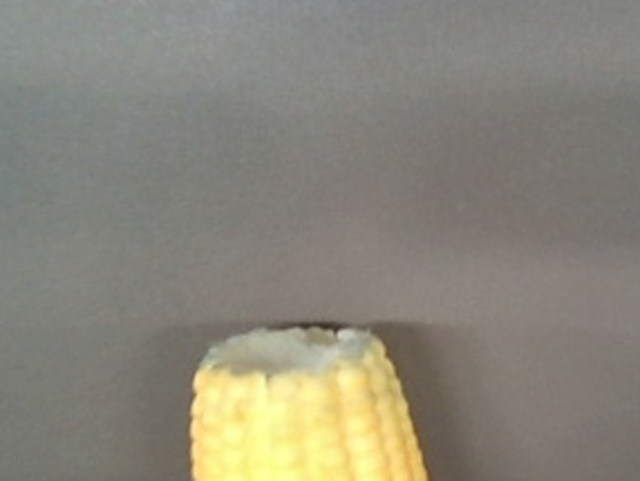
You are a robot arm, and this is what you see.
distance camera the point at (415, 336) Roughly 174 mm.
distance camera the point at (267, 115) Roughly 169 mm.
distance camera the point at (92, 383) Roughly 189 mm.
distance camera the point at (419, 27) Roughly 160 mm.
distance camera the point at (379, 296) Roughly 173 mm.
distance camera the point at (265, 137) Roughly 170 mm.
